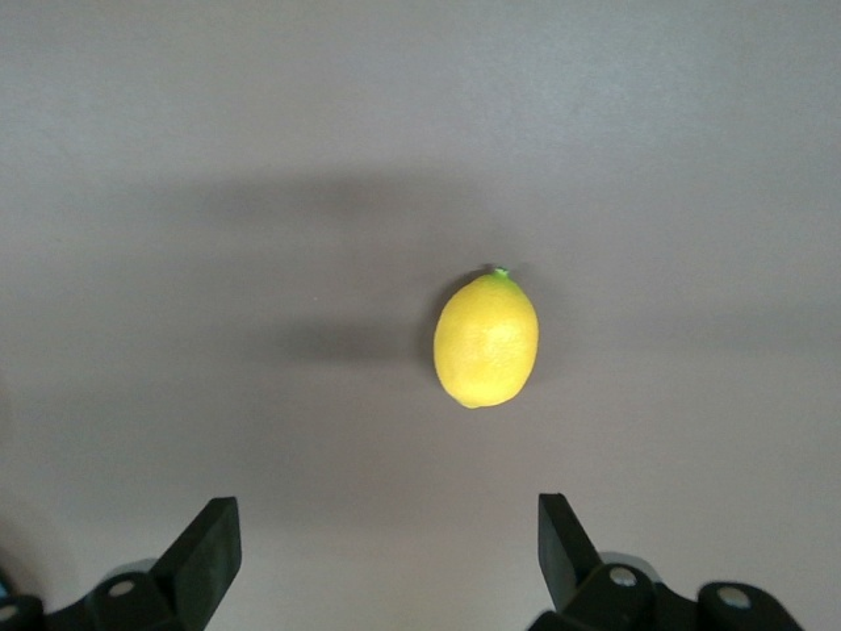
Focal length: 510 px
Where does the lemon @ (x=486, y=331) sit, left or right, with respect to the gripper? Right.
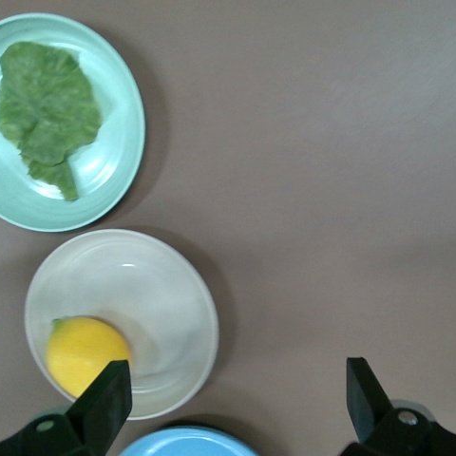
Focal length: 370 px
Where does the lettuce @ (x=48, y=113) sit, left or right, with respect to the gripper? Left.
